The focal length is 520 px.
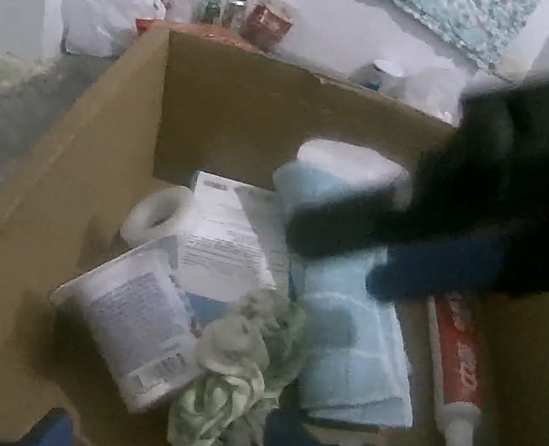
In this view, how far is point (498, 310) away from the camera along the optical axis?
1.061 feet

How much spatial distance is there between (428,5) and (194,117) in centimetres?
144.1

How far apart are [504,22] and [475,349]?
5.010ft

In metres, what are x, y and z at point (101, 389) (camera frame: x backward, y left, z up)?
(-0.224, 0.079, -0.078)

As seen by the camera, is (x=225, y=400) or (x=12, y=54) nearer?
(x=225, y=400)

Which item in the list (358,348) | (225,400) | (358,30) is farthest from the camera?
(358,30)

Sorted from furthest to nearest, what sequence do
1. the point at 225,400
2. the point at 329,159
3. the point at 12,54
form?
the point at 12,54, the point at 329,159, the point at 225,400

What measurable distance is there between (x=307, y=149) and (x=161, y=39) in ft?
0.380

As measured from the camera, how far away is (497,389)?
0.290 m

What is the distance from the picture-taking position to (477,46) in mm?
1556

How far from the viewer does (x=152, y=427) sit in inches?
8.67

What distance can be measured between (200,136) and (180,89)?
0.114 ft

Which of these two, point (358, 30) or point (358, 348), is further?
point (358, 30)

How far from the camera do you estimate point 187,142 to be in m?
0.350

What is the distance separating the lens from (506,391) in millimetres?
280

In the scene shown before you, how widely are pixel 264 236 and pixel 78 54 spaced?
1.185m

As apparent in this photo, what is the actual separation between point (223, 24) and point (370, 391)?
149.1cm

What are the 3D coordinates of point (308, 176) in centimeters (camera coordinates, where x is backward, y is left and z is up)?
(-31.7, -2.1, 2.8)

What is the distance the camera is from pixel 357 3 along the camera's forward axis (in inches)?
61.37

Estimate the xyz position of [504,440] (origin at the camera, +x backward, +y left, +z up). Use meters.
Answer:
(-0.262, -0.139, -0.118)

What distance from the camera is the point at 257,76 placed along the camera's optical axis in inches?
12.81

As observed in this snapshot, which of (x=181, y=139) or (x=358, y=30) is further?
(x=358, y=30)

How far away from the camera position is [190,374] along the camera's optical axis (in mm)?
192
